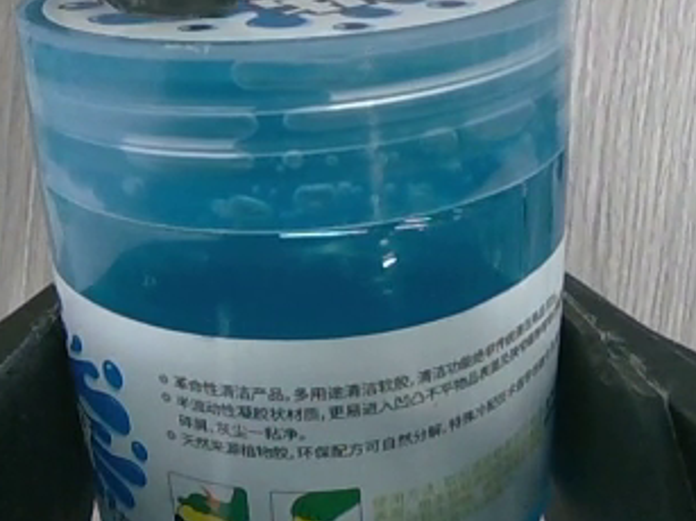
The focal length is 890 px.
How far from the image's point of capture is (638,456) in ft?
0.307

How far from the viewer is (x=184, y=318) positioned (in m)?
0.089

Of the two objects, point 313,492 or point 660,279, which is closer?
point 313,492

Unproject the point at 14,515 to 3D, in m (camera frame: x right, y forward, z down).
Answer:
(-0.035, 0.095, 0.026)

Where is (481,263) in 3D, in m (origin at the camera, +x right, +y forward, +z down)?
(0.014, 0.092, 0.000)

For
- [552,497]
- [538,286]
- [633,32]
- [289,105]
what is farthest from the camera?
[633,32]

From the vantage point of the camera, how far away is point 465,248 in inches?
3.55

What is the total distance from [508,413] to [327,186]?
3.8 cm

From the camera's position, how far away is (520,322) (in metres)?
0.100

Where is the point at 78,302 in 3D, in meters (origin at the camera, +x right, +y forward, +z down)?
(-0.030, 0.099, 0.004)

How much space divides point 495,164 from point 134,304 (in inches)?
1.54

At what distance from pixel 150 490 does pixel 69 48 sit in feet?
0.162

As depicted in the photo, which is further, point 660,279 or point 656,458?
point 660,279

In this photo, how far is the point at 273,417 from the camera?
0.302 ft

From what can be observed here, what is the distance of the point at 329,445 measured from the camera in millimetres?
94

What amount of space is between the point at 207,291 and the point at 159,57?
0.023m

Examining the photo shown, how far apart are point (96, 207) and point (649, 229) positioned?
0.785ft

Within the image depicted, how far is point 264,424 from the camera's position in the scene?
0.093 meters

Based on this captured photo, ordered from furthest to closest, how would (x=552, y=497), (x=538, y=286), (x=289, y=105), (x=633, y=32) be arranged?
(x=633, y=32) > (x=552, y=497) > (x=538, y=286) > (x=289, y=105)

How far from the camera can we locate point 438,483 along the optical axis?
10.0 centimetres

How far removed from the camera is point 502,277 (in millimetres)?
95

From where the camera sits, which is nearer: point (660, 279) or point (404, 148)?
point (404, 148)
